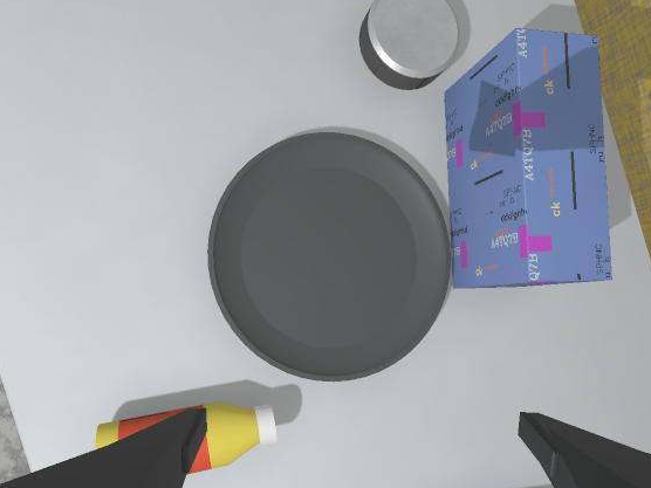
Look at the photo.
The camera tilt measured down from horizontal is 75 deg.
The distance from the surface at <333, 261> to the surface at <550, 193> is 0.181 meters.
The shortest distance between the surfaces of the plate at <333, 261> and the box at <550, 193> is 0.008 meters.
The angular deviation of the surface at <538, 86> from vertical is 90 deg.
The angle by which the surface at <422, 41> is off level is 0 deg.
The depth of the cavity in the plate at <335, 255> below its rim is 0.012 meters.
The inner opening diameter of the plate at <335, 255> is 0.203 meters.
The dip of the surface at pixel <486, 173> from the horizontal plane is 90 deg.
